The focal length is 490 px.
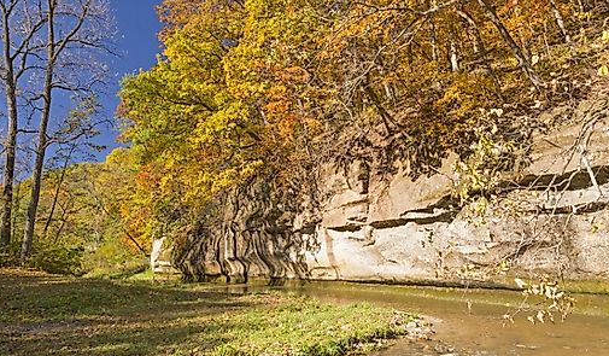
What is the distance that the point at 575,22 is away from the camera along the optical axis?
9.72 meters

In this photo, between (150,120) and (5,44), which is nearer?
(150,120)

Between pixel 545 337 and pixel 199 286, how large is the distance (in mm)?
12259

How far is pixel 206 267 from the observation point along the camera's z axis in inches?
762

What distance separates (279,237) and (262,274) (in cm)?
171

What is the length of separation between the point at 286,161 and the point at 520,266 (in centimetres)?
883

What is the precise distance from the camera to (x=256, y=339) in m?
6.94

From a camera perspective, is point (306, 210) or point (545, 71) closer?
point (545, 71)

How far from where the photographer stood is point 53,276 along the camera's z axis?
58.1 feet

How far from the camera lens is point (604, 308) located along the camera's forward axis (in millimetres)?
7928

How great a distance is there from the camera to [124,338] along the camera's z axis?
7.48 metres

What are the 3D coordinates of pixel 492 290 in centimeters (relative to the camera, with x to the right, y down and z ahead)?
(370, 218, 972)

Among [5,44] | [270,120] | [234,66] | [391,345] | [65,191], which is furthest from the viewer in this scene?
[65,191]

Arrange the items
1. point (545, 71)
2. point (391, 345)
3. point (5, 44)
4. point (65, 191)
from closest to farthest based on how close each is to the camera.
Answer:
point (391, 345)
point (545, 71)
point (5, 44)
point (65, 191)

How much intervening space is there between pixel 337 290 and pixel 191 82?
7.80 m

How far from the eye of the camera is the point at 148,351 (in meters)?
6.61

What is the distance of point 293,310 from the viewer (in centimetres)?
972

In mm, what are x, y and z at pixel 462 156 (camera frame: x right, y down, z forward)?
(3422, -480, 10500)

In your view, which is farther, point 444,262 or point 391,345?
point 444,262

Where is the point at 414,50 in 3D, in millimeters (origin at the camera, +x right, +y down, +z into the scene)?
(2908, -3385, 12662)

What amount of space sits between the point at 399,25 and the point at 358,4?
422cm

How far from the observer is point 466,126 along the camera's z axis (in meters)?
10.8

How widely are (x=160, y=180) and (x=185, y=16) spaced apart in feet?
22.2
